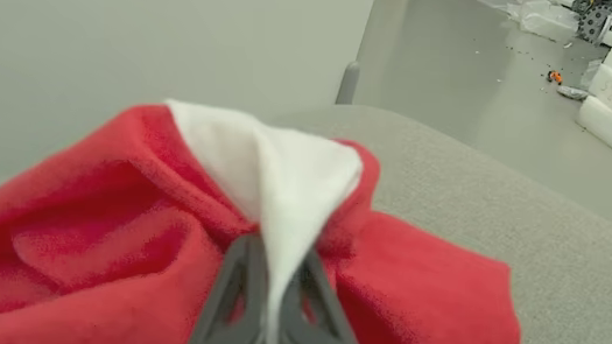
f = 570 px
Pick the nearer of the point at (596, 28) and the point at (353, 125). the point at (353, 125)
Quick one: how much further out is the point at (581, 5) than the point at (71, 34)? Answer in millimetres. 2949 mm
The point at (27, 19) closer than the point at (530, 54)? yes
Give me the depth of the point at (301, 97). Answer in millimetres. 1059 mm
